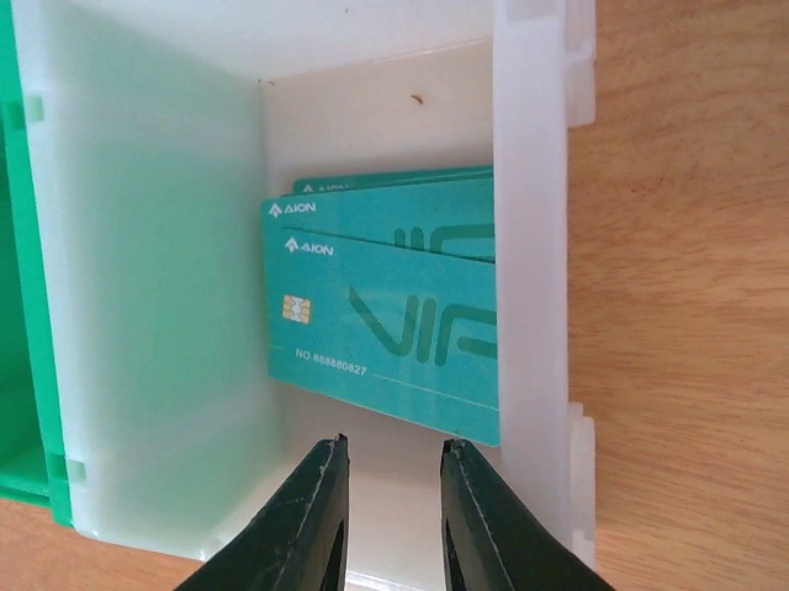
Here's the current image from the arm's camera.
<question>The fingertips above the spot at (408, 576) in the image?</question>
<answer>Yes.</answer>
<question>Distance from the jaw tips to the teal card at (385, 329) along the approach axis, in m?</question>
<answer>Roughly 0.060 m.</answer>
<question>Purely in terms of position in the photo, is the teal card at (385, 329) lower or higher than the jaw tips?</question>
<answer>Higher.</answer>
